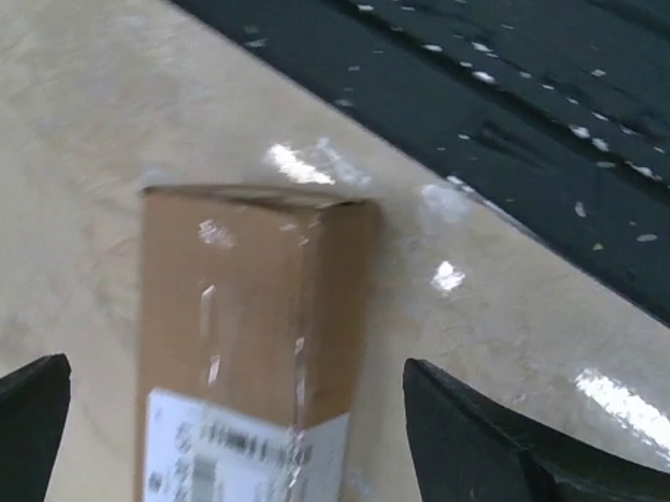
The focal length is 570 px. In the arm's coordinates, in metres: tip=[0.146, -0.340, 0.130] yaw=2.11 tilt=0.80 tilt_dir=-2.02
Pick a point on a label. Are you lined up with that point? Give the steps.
Label: pixel (238, 496)
Where the gripper would land if lowered straight down: (339, 309)
Offset right in the image ≈ -0.030 m
Offset up in the image ≈ -0.073 m
Image right, in the arm's axes = (cos(yaw), sin(yaw)) = (cos(2.11), sin(2.11)) = (-0.513, 0.858)
Image up, in the arm's axes = (-sin(yaw), cos(yaw)) = (-0.858, -0.513)
Move = offset right · image right + offset up · image up = -0.030 · (-0.513, 0.858) + (-0.073) · (-0.858, -0.513) = (0.078, 0.012) m
Target = tip + move = (0.146, -0.340) + (0.078, 0.012) = (0.224, -0.328) m
Length of the move = √(0.078² + 0.012²) = 0.079 m
Lined up (within 0.02 m)? 0.079 ≥ 0.02, so no
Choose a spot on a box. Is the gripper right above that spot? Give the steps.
Box: pixel (254, 272)
Where the gripper would land if lowered straight down: (339, 309)
Offset right in the image ≈ -0.024 m
Offset up in the image ≈ 0.016 m
Image right, in the arm's axes = (cos(yaw), sin(yaw)) = (cos(2.11), sin(2.11)) = (-0.513, 0.858)
Image up, in the arm's axes = (-sin(yaw), cos(yaw)) = (-0.858, -0.513)
Move = offset right · image right + offset up · image up = -0.024 · (-0.513, 0.858) + 0.016 · (-0.858, -0.513) = (-0.001, -0.029) m
Target = tip + move = (0.146, -0.340) + (-0.001, -0.029) = (0.145, -0.369) m
Length of the move = √((-0.001)² + (-0.029)²) = 0.029 m
Lined up (within 0.02 m)? 0.029 ≥ 0.02, so no
